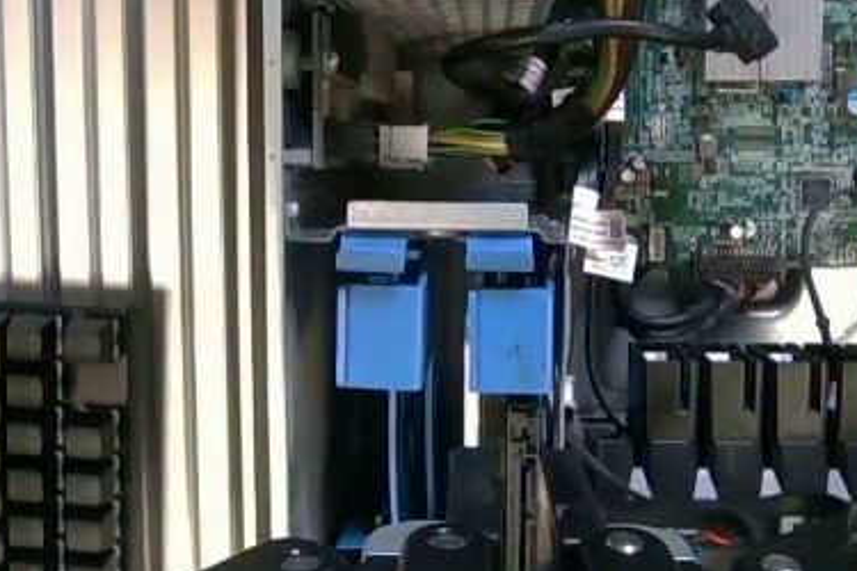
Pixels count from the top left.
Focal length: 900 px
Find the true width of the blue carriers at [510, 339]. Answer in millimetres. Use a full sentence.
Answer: Measured across, the blue carriers at [510, 339] comes to 21 mm.
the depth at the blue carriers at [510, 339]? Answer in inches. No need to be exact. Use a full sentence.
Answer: Looking through the camera, the blue carriers at [510, 339] is about 9 in away.
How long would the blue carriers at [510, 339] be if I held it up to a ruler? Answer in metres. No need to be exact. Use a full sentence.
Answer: The span of the blue carriers at [510, 339] along its longest direction is 0.04 m.
